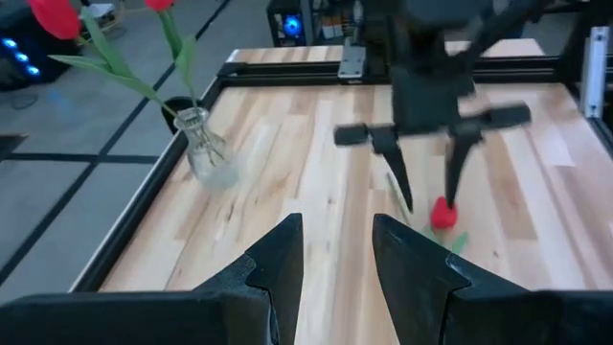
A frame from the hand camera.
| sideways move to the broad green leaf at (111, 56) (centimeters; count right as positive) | -22.1 |
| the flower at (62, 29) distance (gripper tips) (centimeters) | 32.7 |
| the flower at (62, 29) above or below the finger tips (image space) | above |
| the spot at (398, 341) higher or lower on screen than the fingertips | lower |
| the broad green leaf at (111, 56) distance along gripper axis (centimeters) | 25.2 |
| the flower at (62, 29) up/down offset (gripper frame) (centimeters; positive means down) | -8.5 |
